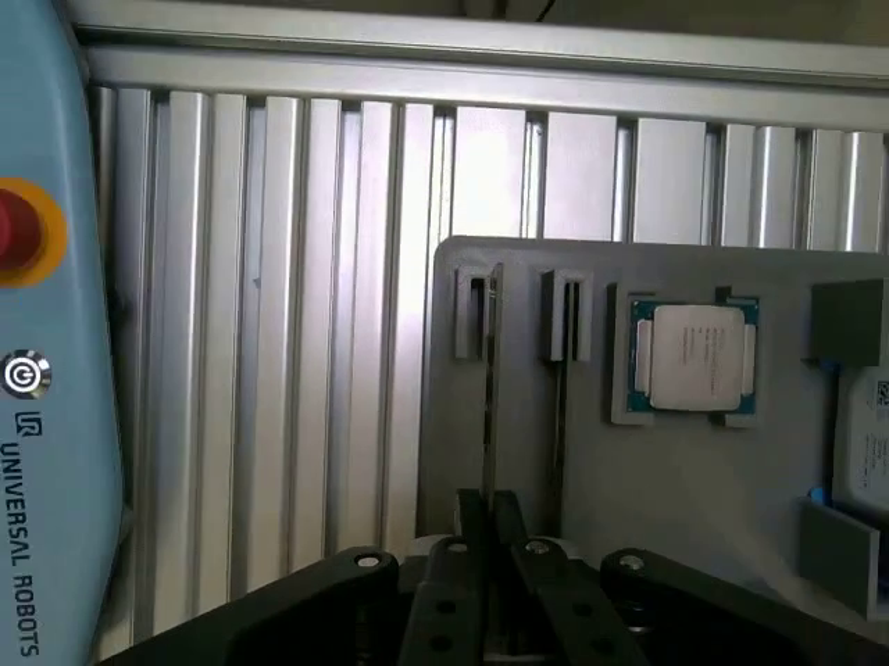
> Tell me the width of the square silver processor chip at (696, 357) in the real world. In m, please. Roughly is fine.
Maybe 0.04 metres.
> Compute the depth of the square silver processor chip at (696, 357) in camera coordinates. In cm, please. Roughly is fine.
The depth is 22 centimetres.
